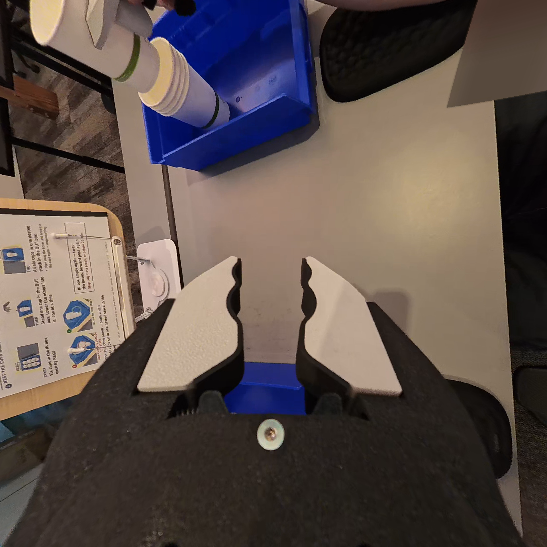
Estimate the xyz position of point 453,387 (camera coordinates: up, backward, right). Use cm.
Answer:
(-15.2, -30.5, 23.9)

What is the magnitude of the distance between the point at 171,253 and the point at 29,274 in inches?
9.81

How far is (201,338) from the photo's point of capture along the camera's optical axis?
76 mm

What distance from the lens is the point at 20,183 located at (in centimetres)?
299.5

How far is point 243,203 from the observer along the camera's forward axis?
0.455m

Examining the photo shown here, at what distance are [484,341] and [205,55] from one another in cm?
65.6

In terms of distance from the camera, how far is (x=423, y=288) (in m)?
0.321

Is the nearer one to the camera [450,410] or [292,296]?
[450,410]

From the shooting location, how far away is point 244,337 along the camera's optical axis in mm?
487

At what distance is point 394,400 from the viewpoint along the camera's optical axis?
61mm

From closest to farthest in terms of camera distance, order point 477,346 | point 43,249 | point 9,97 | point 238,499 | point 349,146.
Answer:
point 238,499 → point 477,346 → point 349,146 → point 43,249 → point 9,97

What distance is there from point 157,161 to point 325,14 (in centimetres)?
35.6

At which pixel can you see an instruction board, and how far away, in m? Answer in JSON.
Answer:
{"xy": [56, 296], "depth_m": 0.394}

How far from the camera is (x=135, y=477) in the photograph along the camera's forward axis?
0.141 feet

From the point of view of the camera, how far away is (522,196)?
360 mm

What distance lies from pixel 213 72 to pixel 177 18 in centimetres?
9.1

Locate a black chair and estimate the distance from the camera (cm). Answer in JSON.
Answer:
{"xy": [385, 50], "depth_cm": 29.9}

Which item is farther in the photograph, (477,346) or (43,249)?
(43,249)

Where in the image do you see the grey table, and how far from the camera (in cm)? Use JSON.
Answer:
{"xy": [370, 222], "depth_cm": 34.6}

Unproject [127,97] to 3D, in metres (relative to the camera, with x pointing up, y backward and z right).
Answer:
(0.458, -0.597, -0.381)

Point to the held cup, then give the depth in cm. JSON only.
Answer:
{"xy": [74, 38], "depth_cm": 24.8}
